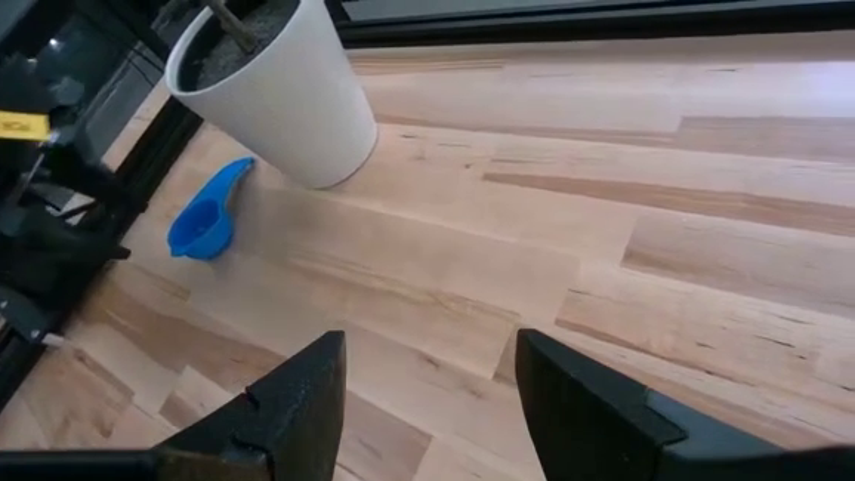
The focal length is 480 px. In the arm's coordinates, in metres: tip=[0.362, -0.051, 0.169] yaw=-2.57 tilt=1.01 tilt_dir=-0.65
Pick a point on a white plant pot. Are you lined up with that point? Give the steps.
White plant pot: pixel (287, 104)
Going straight down, the gripper lands at: (581, 469)
Gap right in the picture: about -0.134 m
Gap up in the picture: about 0.239 m
Picture right, in the arm's axes = (cos(yaw), sin(yaw)) = (cos(-2.57), sin(-2.57)) = (-0.841, -0.541)
Picture up, in the arm's axes = (-sin(yaw), cos(yaw)) = (0.541, -0.841)
Move = gap right * picture right + gap up * picture up = -0.134 * (-0.841, -0.541) + 0.239 * (0.541, -0.841) = (0.242, -0.129) m
New position = tip + move = (0.362, -0.051) + (0.242, -0.129) = (0.604, -0.180) m
Distance to move = sqrt(0.242^2 + (-0.129)^2) = 0.274 m
Lined up (within 0.02 m)? 0.274 >= 0.02, so no
